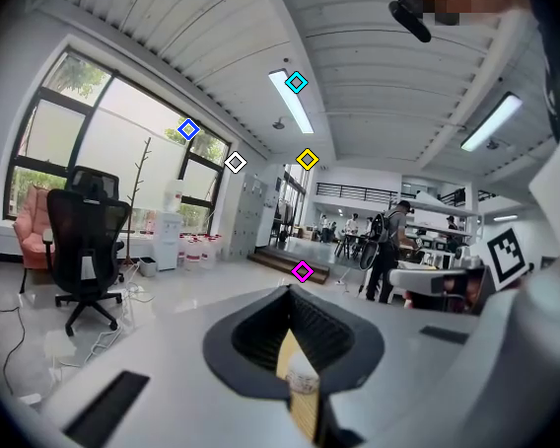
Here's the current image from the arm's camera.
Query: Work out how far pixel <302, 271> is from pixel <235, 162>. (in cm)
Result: The estimated distance from pixel <235, 162> to pixel <302, 271> is 282cm.
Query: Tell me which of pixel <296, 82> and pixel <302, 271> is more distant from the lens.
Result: Out of pixel <296, 82> and pixel <302, 271>, the one further from the camera is pixel <302, 271>.
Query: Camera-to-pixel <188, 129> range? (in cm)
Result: The distance between the camera and pixel <188, 129> comes out to 226cm.
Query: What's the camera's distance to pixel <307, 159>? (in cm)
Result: From the look of it, pixel <307, 159> is 365cm from the camera.
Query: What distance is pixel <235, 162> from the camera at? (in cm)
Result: From the look of it, pixel <235, 162> is 315cm from the camera.
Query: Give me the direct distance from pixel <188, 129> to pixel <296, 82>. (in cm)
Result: Going straight from pixel <188, 129> to pixel <296, 82> covers 212cm.
